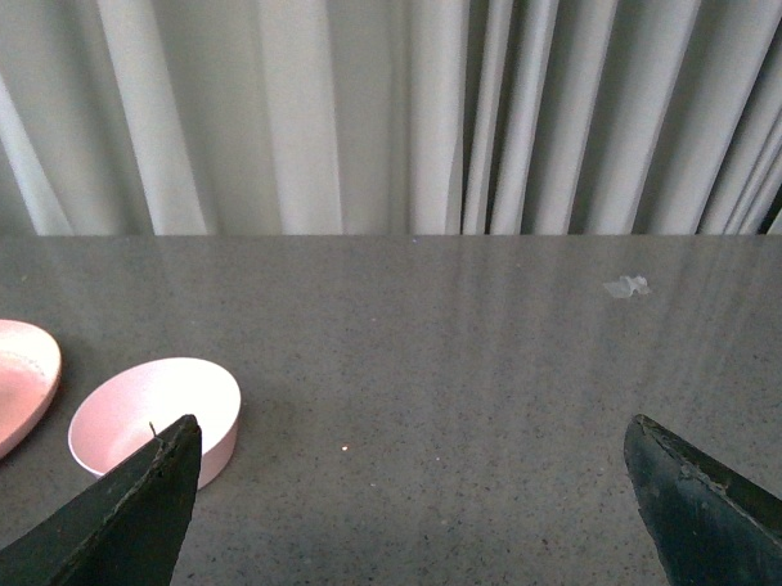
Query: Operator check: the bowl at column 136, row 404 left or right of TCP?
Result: Left.
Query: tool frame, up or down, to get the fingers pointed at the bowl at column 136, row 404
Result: Down.
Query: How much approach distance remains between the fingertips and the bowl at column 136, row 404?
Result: 24.6 cm.
